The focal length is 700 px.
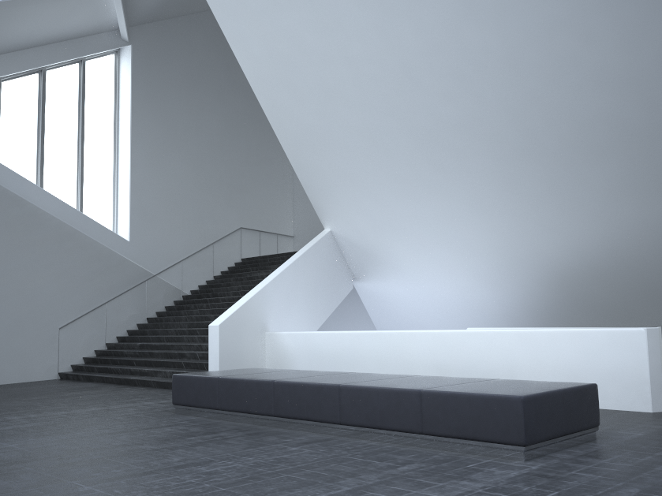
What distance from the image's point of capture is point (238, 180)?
24908 millimetres

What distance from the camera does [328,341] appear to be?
13.4 m

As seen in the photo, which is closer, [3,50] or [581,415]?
[581,415]

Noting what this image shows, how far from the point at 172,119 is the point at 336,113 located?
380 inches

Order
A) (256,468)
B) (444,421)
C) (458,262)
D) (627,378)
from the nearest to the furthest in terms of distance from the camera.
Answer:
(256,468), (444,421), (627,378), (458,262)

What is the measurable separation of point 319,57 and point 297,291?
5.74 meters

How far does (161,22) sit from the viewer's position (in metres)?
22.0

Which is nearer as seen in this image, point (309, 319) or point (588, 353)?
point (588, 353)

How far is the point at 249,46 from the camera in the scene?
557 inches

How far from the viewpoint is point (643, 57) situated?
8.80m

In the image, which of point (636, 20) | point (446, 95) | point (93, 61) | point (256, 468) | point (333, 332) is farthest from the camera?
point (93, 61)

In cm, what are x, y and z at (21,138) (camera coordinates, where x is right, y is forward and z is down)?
(-792, 1817, -281)

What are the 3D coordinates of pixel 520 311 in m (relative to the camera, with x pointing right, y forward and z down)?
(4.31, 15.80, 1.44)

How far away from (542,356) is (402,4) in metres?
5.71

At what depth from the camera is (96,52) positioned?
19.7 metres

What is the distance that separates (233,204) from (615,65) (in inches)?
669

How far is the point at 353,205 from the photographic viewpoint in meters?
16.7

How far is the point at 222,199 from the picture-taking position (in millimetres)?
24034

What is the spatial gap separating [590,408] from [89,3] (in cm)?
1605

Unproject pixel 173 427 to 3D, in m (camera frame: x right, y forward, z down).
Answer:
(-1.96, 8.78, 2.24)

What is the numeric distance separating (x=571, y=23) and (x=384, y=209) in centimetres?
745

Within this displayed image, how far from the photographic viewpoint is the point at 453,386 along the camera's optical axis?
717cm

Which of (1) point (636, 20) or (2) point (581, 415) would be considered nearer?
(2) point (581, 415)
